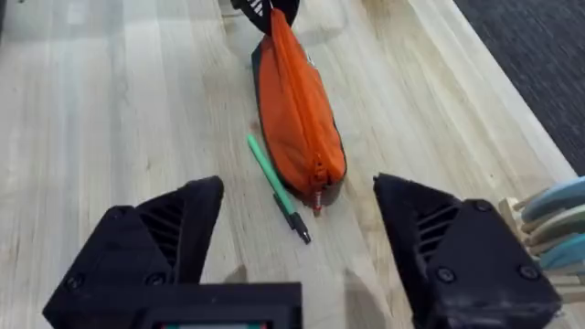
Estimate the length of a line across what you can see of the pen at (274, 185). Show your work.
Actual size: about 14.2 cm
Opposite edges: (248, 138), (307, 243)
Size in the image = sqrt((307 - 248)^2 + (243 - 138)^2) = 120 px
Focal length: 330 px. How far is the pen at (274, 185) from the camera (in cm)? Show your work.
Distance = focal length * actual size / size in the image = 330 * 14.2 / 120 = 39.0 cm
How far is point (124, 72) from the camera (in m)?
0.433
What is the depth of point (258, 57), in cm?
43.8
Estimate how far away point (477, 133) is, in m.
0.455
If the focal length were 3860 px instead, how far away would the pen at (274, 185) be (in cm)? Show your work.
Distance = focal length * actual size / size in the image = 3860 * 14.2 / 120 = 456.8 cm
